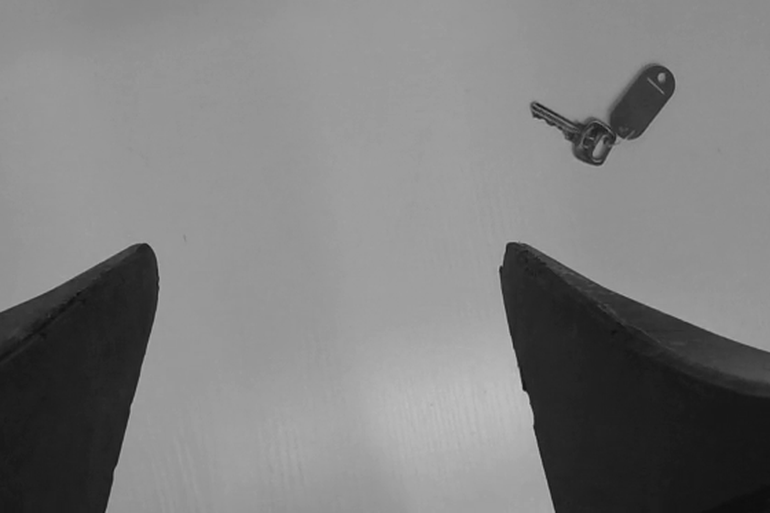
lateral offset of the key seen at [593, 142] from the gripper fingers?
0.150 m right
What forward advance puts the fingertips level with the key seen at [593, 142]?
0.152 m
